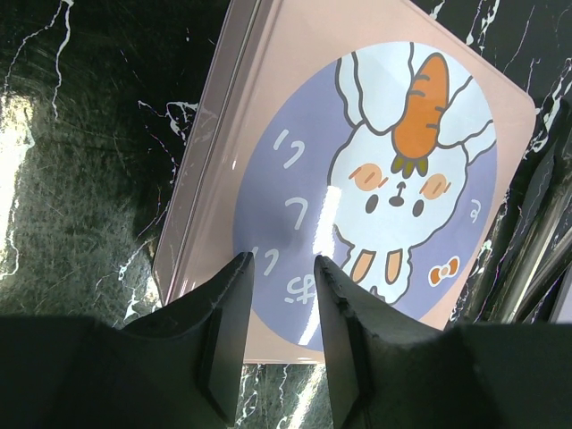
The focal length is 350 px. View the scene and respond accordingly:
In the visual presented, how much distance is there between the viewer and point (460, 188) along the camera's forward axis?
0.649 feet

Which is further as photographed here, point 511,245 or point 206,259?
point 511,245

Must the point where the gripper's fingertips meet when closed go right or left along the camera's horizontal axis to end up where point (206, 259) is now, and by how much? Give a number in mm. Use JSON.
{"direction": "left", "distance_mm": 31}

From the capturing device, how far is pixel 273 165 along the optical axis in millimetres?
141

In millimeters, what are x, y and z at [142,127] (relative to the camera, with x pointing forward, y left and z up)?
(171, 71, 45)

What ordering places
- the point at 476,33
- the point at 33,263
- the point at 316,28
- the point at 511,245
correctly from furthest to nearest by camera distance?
the point at 511,245 → the point at 476,33 → the point at 33,263 → the point at 316,28

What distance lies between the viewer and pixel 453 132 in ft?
0.589

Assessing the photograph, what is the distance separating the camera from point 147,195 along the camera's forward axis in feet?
0.602

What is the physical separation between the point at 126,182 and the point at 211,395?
141 millimetres

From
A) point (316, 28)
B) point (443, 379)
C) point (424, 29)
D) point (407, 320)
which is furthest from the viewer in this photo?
point (424, 29)

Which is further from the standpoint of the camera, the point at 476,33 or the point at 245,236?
the point at 476,33

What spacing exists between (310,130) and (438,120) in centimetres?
7.3

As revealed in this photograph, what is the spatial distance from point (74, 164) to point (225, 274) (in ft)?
0.345

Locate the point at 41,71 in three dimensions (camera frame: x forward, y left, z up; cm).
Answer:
(14.6, 10.4, 6.2)

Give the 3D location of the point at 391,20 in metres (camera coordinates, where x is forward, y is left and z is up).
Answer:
(0.141, -0.042, 0.081)

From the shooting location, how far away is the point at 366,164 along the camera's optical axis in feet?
0.529

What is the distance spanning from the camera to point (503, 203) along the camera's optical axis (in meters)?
0.334

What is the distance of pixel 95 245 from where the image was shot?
0.180 meters

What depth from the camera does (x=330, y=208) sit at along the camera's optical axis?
0.529 ft

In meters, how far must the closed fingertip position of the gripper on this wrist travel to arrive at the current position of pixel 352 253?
0.045

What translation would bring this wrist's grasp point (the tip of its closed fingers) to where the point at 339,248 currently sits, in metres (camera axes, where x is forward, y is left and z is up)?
(0.023, -0.028, 0.004)

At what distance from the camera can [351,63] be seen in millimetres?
140

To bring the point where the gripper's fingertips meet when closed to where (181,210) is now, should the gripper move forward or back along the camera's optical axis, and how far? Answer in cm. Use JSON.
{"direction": "forward", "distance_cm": 2.1}

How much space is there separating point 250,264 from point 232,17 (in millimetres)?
113

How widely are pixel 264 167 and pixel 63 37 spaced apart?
0.102 metres

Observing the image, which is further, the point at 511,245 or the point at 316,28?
the point at 511,245

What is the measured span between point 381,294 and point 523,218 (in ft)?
0.840
